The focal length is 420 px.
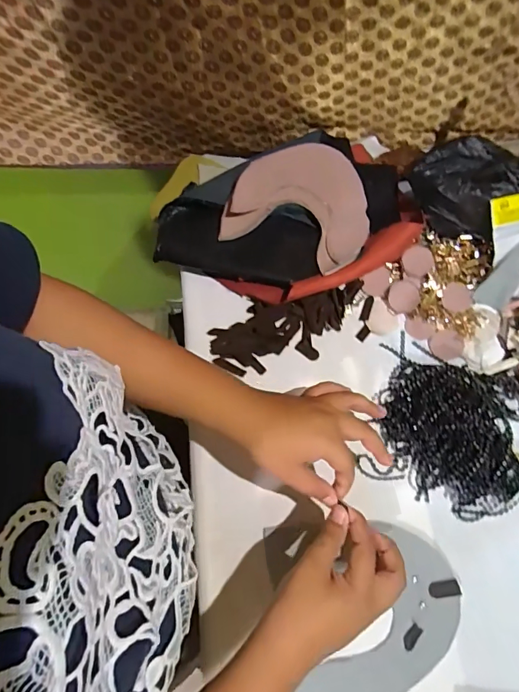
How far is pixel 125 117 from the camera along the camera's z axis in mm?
537

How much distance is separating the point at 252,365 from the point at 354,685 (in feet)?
0.938

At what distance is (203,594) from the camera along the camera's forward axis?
16.31 inches

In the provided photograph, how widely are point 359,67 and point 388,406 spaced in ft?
1.256

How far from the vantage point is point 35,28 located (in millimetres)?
410

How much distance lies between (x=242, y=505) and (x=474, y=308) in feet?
1.047

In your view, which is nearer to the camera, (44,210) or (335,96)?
(335,96)

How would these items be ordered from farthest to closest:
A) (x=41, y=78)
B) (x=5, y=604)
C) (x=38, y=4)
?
(x=41, y=78)
(x=38, y=4)
(x=5, y=604)

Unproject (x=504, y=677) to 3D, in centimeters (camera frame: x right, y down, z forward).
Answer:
(20.9, 27.6, 39.0)

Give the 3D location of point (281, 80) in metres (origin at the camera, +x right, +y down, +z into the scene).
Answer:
(0.026, -0.314, 0.459)

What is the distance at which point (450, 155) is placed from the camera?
1.494 ft

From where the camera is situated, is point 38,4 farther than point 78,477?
Yes

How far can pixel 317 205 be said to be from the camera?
50.8 cm

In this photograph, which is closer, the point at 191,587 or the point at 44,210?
the point at 191,587

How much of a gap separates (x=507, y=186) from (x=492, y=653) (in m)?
0.447

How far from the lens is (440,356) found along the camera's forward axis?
46.9cm

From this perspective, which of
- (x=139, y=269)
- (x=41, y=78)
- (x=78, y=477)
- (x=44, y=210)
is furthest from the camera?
(x=139, y=269)

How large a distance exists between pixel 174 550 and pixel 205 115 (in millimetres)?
488

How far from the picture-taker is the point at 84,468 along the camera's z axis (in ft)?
0.697

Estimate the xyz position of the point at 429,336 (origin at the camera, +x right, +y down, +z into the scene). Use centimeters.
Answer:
(19.2, -1.4, 46.9)

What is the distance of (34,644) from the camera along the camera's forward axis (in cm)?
17.7

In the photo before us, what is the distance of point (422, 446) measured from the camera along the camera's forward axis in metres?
0.426

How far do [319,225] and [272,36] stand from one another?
210mm
